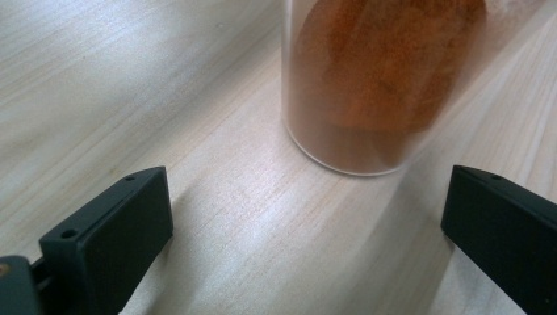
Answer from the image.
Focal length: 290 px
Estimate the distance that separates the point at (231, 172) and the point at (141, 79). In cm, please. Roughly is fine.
7cm

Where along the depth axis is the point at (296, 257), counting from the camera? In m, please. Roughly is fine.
0.11m

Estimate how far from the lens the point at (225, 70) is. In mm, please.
146mm

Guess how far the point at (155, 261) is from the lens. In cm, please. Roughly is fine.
10cm

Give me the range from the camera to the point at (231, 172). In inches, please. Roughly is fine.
5in

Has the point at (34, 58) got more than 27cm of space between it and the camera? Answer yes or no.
No

